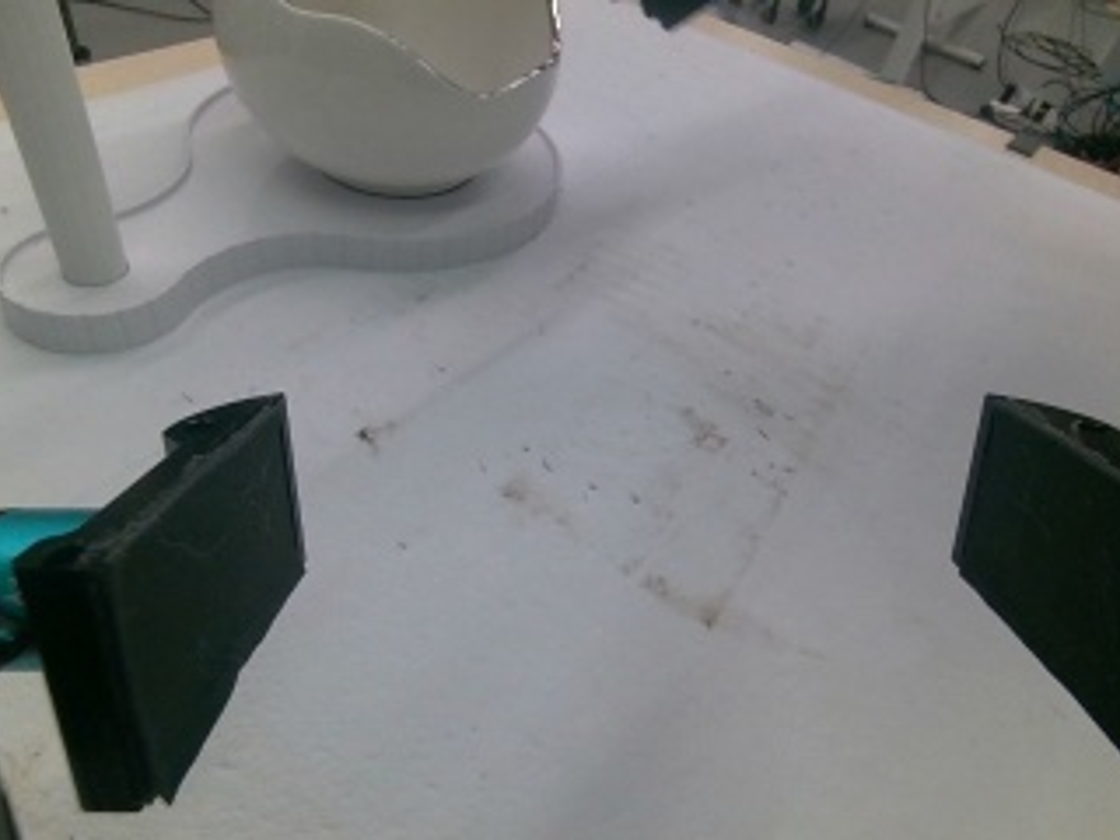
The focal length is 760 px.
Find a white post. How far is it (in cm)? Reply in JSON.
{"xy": [33, 64], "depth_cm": 21.0}
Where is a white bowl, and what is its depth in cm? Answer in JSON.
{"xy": [397, 89], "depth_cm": 26.7}
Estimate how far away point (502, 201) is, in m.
0.342
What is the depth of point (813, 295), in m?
0.354
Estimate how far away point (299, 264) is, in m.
0.302
